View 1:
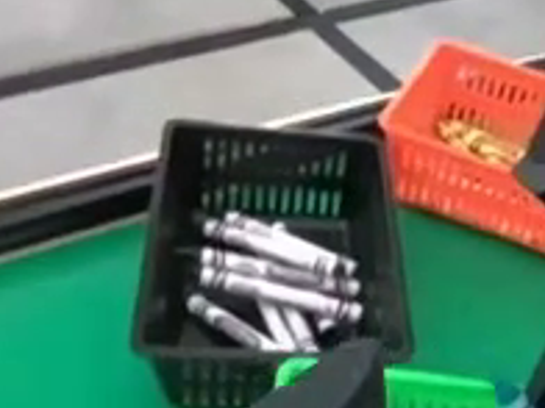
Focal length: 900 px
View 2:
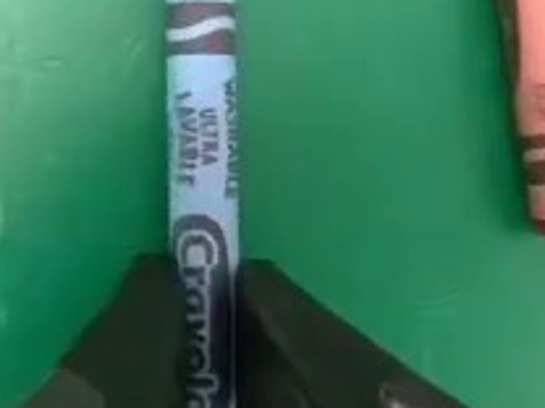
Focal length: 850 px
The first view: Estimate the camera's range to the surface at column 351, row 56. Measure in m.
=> The image puts the surface at column 351, row 56 at a depth of 2.14 metres.
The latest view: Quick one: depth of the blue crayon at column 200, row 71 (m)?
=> Relative to the camera, the blue crayon at column 200, row 71 sits at a depth of 0.10 metres.
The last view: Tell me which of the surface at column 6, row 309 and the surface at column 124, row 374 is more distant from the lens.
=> Depth comparison of the surface at column 6, row 309 and the surface at column 124, row 374: the farther is the surface at column 6, row 309.
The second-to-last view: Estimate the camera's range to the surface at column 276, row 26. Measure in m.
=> In camera coordinates, the surface at column 276, row 26 has a depth of 2.22 metres.
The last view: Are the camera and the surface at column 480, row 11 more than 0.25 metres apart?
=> no
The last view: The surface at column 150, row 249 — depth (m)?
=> The surface at column 150, row 249 has a depth from the camera of 0.11 metres.
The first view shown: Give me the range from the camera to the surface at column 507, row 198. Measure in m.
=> By my estimate, the surface at column 507, row 198 is 0.49 metres from the camera.
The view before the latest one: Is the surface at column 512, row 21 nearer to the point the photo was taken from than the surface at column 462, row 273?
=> no
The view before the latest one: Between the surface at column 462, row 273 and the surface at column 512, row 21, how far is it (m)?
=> A string stretched from the surface at column 512, row 21 to the surface at column 462, row 273 would measure 1.98 metres.
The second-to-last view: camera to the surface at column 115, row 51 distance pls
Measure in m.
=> The distance between the lens and the surface at column 115, row 51 is 2.07 metres.
